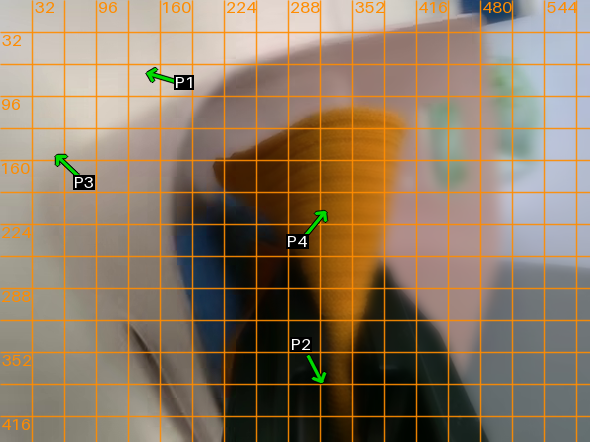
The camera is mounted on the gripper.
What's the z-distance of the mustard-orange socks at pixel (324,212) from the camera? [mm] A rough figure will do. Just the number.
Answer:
61
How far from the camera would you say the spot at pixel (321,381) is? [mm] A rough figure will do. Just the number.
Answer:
53
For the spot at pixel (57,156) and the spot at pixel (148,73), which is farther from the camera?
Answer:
spot at pixel (148,73)
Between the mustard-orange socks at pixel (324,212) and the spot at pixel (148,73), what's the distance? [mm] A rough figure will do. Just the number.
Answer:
127
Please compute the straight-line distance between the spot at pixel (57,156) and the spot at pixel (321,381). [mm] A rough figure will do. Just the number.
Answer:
122
